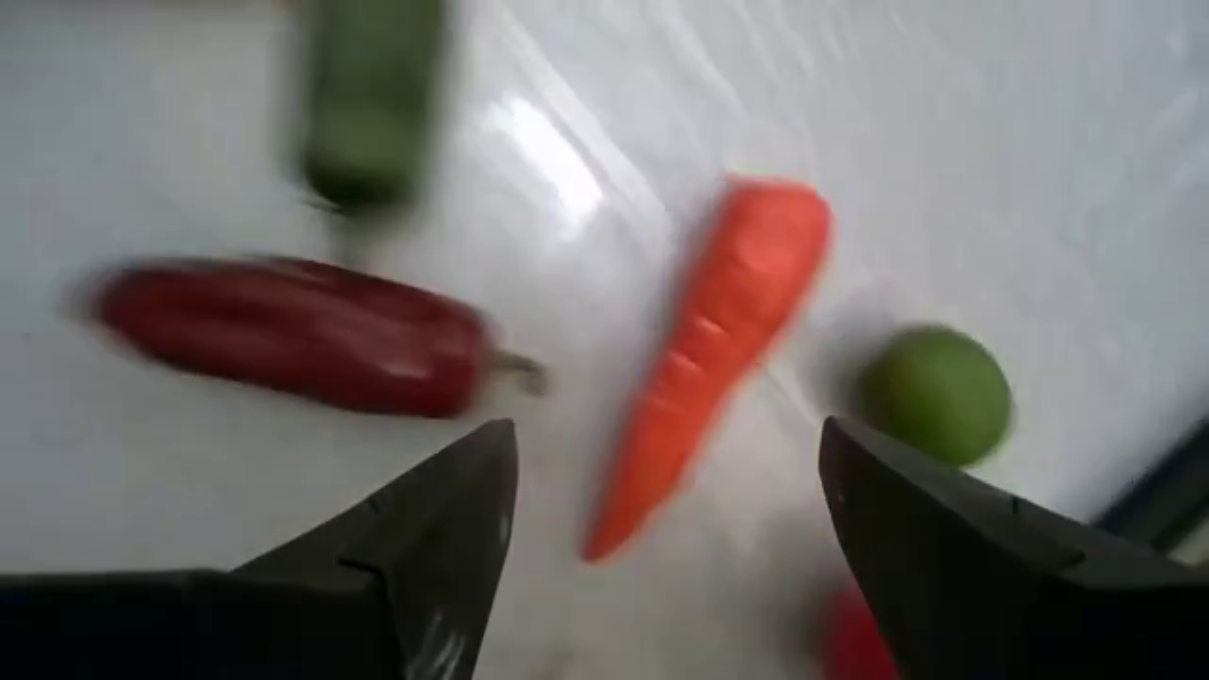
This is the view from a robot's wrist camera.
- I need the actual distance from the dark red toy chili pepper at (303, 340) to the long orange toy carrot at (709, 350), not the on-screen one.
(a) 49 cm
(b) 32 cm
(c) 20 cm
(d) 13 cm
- (d) 13 cm
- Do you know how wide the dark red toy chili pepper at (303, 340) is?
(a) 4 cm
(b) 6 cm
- (a) 4 cm
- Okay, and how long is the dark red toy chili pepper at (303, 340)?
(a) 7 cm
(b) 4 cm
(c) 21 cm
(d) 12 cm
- (d) 12 cm
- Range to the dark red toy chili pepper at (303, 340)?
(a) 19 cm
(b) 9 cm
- (a) 19 cm
